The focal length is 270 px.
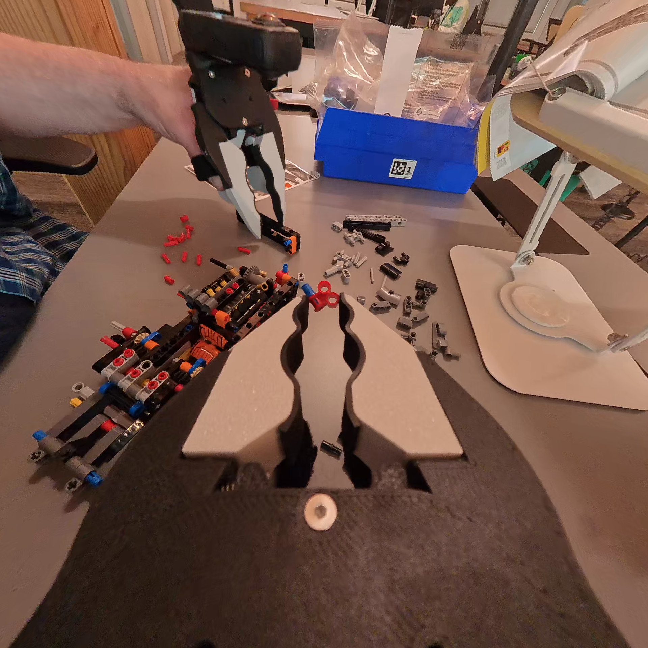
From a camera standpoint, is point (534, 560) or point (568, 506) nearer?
point (534, 560)

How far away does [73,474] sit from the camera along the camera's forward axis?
0.578 feet

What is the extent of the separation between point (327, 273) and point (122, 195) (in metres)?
0.318

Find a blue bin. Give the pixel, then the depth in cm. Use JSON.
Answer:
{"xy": [396, 151], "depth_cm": 44.2}

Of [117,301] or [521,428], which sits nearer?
[521,428]

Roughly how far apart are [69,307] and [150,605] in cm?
30.9

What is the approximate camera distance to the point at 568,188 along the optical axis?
2104 mm

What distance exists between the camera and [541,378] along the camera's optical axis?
260 mm

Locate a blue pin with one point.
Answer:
(308,290)

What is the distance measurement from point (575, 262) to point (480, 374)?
0.972 feet

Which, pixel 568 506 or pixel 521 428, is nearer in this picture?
pixel 568 506

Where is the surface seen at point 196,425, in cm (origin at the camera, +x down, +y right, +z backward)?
(2.6, -3.2, -6.9)

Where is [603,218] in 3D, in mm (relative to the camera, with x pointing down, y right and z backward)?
(-775, 2048, -1991)

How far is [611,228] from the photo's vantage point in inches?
83.04

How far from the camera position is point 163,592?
0.040 metres

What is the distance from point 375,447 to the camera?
69 mm

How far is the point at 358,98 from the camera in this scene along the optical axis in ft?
1.515

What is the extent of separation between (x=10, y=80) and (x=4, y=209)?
0.128 metres

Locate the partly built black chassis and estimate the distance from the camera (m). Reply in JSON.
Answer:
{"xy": [210, 315], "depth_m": 0.220}

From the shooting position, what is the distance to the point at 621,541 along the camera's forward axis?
0.186 m
